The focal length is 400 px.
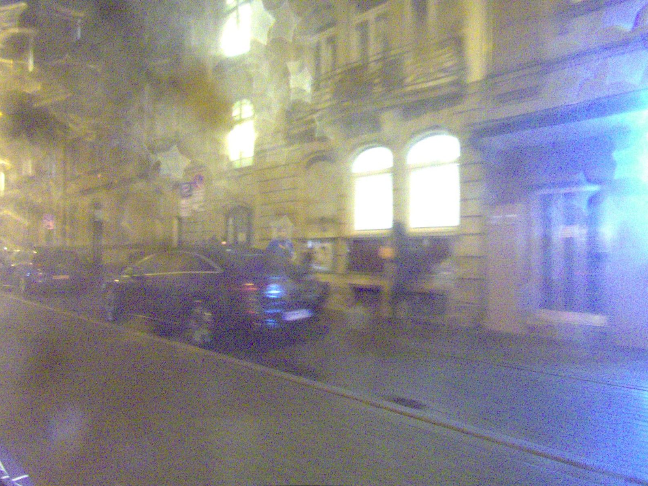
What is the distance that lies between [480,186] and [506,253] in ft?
4.03

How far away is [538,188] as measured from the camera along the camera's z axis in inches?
274

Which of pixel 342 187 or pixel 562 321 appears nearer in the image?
pixel 562 321

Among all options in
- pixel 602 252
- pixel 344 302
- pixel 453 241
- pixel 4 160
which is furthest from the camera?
pixel 4 160

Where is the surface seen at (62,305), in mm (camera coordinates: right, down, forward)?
(-7015, 1624, 10536)

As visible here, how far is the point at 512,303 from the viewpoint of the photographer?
6.79m

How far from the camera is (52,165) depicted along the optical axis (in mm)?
22284

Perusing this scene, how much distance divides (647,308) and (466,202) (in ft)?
9.73

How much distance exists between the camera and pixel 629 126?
5.81 meters

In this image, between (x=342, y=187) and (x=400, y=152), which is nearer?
(x=400, y=152)

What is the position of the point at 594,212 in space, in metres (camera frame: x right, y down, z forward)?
(4.22, -0.46, 6.49)

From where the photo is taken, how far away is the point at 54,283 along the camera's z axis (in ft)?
41.8

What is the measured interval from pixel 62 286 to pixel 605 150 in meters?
14.7

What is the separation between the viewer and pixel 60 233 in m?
20.9

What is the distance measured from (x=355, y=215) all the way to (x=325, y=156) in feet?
5.56

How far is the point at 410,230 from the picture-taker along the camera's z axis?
735cm

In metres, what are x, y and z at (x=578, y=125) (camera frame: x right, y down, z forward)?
(3.47, -1.57, 5.68)

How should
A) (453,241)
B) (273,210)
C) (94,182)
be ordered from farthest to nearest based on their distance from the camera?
1. (94,182)
2. (273,210)
3. (453,241)

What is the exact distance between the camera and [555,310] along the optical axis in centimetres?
678

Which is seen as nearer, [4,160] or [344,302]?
[344,302]

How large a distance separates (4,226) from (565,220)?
1459 inches

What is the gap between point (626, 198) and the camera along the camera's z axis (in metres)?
5.90

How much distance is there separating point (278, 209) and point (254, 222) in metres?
1.17
